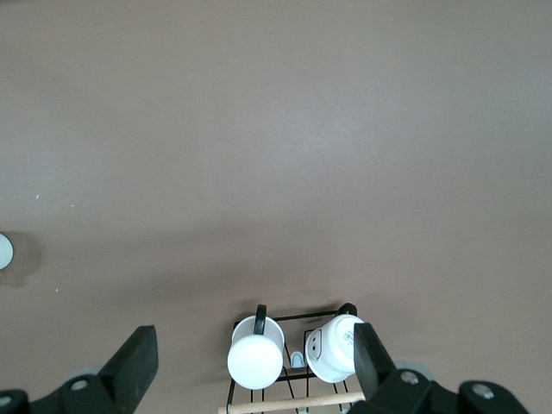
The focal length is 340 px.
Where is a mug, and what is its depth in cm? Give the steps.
Position in the image: (255, 360)
Edges: (232, 341), (282, 352)
Span in the image = √((282 - 232)² + (352 - 341)²) = 51 px
Actual span ≈ 8.3 cm
Depth = focal length × actual span / span in the image = 340 × 8.3 / 51 = 55.3 cm
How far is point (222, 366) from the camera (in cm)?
67.7
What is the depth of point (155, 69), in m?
0.606
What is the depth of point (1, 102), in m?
0.608
